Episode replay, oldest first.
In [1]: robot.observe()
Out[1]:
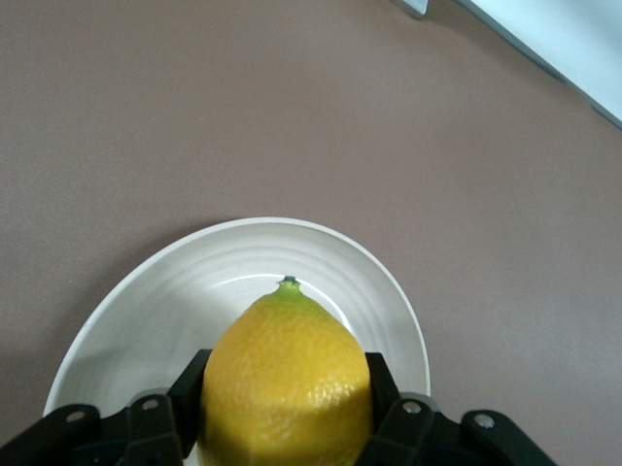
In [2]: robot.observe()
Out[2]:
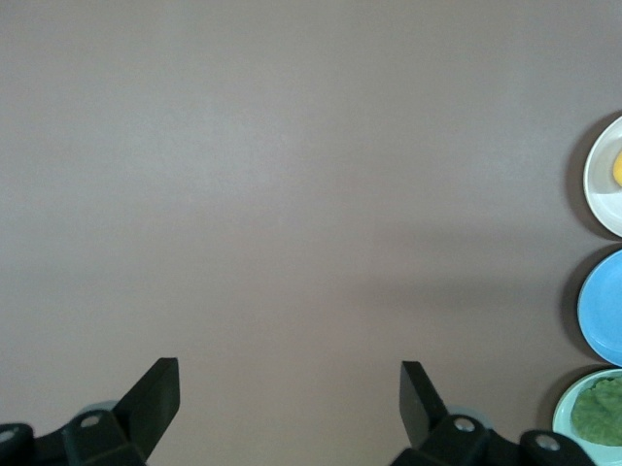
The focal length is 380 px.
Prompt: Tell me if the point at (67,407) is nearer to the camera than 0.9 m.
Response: Yes.

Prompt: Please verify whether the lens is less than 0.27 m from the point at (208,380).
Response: No.

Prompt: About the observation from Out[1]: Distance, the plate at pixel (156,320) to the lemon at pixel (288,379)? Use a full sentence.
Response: From the plate at pixel (156,320) to the lemon at pixel (288,379) it is 0.090 m.

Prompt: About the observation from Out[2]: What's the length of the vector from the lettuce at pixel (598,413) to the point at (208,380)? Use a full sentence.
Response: Between the lettuce at pixel (598,413) and the point at (208,380), the distance is 0.632 m.

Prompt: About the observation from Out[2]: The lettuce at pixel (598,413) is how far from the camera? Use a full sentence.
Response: The z-distance from the camera to the lettuce at pixel (598,413) is 0.594 m.

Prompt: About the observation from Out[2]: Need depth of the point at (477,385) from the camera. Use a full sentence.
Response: From the lens, the point at (477,385) is about 0.613 m away.

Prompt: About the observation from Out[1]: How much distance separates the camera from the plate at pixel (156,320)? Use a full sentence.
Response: The plate at pixel (156,320) appears at a camera distance of 0.175 m.

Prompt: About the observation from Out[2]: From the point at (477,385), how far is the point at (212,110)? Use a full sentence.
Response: The point at (212,110) lies at a distance from the point at (477,385) of about 0.613 m.

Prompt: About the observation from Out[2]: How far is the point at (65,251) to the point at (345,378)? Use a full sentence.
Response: Measured point to point, the point at (65,251) and the point at (345,378) are 0.509 m apart.

